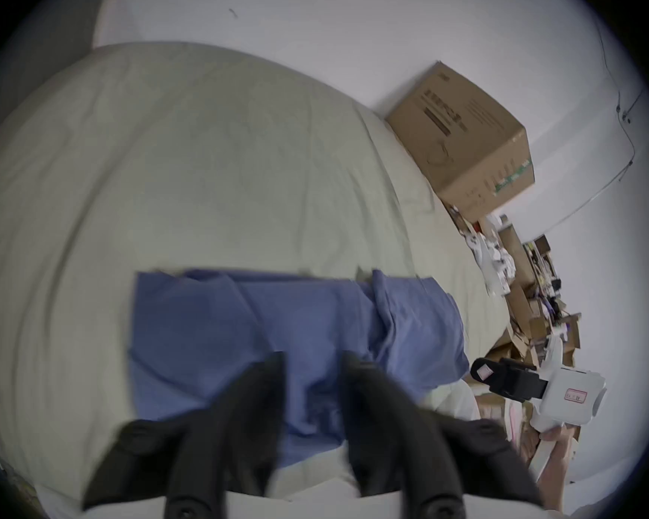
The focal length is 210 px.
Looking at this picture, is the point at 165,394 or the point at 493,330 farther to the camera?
the point at 493,330

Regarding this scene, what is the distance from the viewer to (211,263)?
0.598 ft

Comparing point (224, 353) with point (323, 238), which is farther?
point (323, 238)

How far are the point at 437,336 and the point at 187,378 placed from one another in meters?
0.316

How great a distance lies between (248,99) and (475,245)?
91.6 centimetres

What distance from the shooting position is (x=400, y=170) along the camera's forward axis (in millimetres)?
618

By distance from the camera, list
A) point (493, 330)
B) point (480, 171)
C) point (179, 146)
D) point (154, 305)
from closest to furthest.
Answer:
point (154, 305) → point (179, 146) → point (493, 330) → point (480, 171)

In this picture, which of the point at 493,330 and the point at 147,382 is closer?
the point at 147,382

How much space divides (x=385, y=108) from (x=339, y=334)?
48.64 inches

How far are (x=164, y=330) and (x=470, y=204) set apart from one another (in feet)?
3.898

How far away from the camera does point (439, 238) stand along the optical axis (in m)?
0.550

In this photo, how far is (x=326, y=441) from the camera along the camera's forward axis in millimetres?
154

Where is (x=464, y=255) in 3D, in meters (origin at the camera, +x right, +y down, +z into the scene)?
(0.498, -0.018, 0.652)

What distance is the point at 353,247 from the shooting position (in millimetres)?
305

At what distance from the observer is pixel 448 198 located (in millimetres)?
821

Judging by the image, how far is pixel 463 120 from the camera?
65.6 centimetres

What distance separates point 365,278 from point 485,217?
4.994 ft

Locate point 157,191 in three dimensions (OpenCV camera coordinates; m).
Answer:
(-0.178, -0.076, 0.175)

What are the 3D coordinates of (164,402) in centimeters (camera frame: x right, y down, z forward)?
(-11.8, 10.7, 10.4)

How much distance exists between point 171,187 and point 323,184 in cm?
22.6

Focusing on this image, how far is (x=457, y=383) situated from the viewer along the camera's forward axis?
1.069 feet

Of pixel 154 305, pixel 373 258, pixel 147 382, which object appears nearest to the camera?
pixel 147 382

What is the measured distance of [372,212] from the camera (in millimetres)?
382
